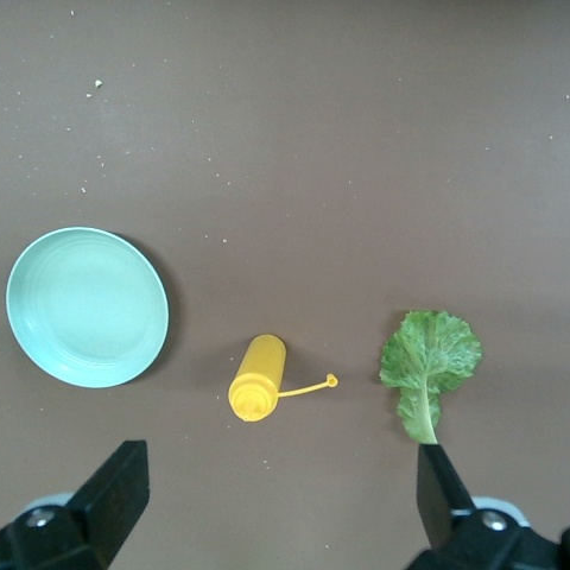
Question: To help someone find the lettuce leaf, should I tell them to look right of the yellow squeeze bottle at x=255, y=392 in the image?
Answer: yes

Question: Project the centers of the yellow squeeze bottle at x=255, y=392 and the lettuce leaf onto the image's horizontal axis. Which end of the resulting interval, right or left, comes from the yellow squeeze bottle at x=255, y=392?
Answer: left

